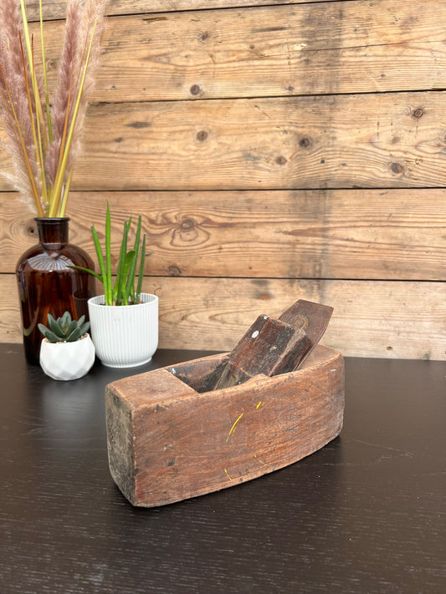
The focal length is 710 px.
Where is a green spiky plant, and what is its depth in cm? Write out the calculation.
Pixel: (125, 265)
Edge pixels: (107, 203), (122, 304)
Size in pixels = √((122 − 107)² + (304 − 203)²) = 102 px
Real size ≈ 11.3 cm
Distance = focal length × real size ÷ size in pixels = 710 × 11.3 ÷ 102 = 78.7 cm
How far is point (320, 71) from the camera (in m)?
0.79
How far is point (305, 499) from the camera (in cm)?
55.4
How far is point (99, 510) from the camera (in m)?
0.54
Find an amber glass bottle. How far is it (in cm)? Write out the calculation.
Pixel: (51, 281)
Edge pixels: (34, 363), (64, 217)
Size in pixels = √((64 − 34)² + (363 − 217)²) = 149 px
Real size ≈ 16.6 cm
Distance = focal length × real size ÷ size in pixels = 710 × 16.6 ÷ 149 = 79.1 cm
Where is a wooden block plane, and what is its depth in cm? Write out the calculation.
Pixel: (219, 423)
Edge pixels: (109, 454), (343, 388)
Size in pixels = √((343 − 109)² + (454 − 388)²) = 243 px
Real size ≈ 19.2 cm
Distance = focal length × real size ÷ size in pixels = 710 × 19.2 ÷ 243 = 56.1 cm
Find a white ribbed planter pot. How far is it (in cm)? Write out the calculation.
Pixel: (125, 331)
Edge pixels: (90, 326), (157, 335)
Size in pixels = √((157 − 90)² + (335 − 326)²) = 68 px
Real size ≈ 7.4 cm
Distance = focal length × real size ÷ size in pixels = 710 × 7.4 ÷ 68 = 77.3 cm
